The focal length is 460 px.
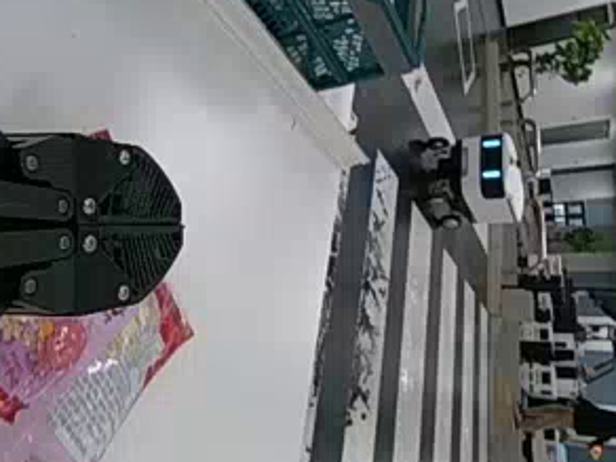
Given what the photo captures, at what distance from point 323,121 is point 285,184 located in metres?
0.10

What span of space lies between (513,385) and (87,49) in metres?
7.44

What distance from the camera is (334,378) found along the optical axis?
7.229 ft

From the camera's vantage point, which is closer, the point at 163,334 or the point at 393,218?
the point at 163,334

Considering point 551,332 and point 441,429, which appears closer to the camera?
point 441,429

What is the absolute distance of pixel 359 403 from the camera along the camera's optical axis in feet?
7.99

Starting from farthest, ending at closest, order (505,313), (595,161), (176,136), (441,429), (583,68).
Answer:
1. (595,161)
2. (583,68)
3. (505,313)
4. (441,429)
5. (176,136)

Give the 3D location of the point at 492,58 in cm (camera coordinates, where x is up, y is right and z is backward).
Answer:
(298.7, 318.4, -770.6)

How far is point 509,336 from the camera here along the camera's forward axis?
6.70m

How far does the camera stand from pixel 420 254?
3542 millimetres

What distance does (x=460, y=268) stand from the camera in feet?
15.59

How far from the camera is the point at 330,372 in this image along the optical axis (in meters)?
2.18

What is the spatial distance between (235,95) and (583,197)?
574.29 inches

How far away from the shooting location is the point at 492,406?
584.4 cm

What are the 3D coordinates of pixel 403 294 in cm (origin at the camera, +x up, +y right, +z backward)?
(-43.6, 66.3, -315.1)

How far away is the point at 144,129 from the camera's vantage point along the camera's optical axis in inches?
14.72

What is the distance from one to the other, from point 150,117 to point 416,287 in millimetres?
3219

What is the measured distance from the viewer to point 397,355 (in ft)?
9.73

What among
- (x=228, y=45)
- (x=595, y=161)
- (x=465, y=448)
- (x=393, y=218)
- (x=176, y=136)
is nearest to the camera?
(x=176, y=136)

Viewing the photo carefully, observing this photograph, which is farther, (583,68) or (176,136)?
(583,68)

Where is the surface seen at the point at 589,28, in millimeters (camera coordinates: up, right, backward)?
(3356, 4660, -7298)

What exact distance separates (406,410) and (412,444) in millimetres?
271

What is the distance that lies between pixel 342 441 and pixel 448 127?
344.0 centimetres
